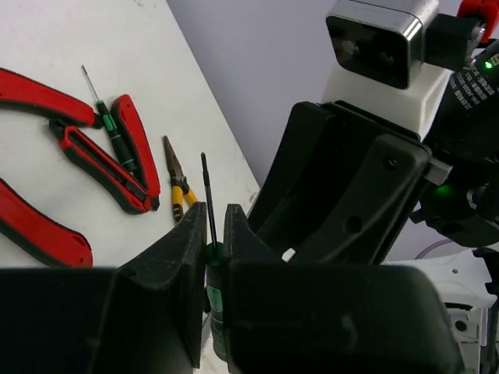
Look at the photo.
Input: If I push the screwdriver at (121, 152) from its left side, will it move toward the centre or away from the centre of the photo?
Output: toward the centre
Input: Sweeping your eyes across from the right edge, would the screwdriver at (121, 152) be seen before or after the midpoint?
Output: after
